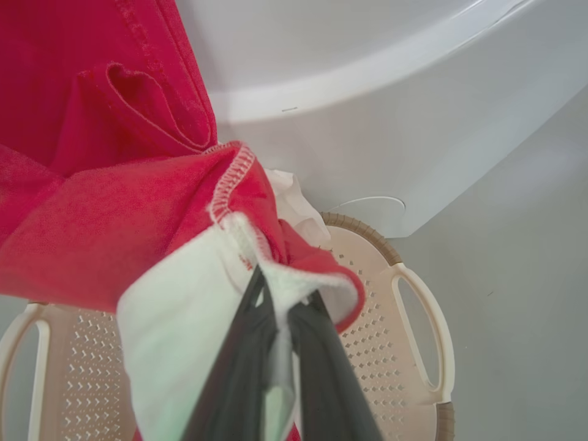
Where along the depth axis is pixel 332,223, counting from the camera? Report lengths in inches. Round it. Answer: Approx. 13 in.
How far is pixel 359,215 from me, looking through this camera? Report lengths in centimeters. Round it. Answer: Approx. 38 cm.
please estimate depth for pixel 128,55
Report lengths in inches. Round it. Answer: Approx. 7 in.
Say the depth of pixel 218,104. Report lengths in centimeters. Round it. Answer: Approx. 22 cm.
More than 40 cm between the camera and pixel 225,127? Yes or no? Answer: No.
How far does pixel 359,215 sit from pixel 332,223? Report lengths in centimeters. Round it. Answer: Approx. 7 cm.
